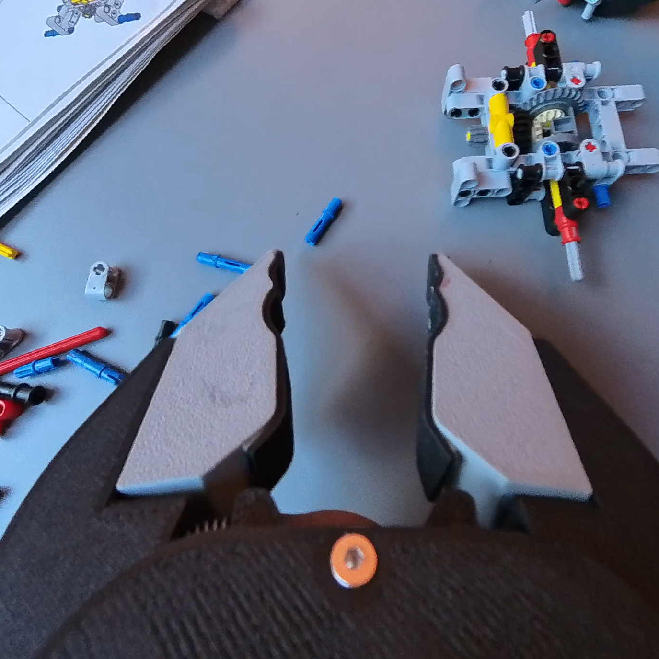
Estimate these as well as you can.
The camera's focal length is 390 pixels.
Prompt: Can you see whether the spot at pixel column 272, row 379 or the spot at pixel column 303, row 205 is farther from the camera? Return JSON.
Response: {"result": "spot at pixel column 303, row 205"}

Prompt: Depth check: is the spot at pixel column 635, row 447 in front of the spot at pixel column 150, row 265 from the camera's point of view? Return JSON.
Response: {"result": true}

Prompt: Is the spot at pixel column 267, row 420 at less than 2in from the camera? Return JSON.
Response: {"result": false}

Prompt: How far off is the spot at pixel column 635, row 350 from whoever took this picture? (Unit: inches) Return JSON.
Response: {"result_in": 5.8}

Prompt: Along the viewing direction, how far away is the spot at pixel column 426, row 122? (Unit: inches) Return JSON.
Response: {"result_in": 6.9}

